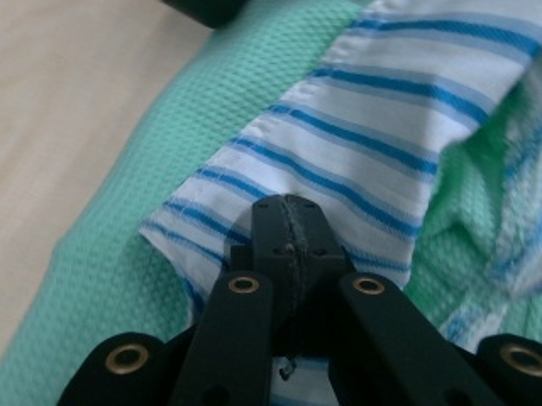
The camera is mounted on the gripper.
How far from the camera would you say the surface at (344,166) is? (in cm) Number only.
9.9

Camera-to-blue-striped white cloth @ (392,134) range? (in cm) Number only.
9.7

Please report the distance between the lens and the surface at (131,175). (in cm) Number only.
11.7

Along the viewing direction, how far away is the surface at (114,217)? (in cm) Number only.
10.4

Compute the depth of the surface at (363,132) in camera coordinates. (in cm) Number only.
9.9

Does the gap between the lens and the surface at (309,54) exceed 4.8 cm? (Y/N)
Y

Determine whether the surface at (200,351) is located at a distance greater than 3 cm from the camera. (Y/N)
Y

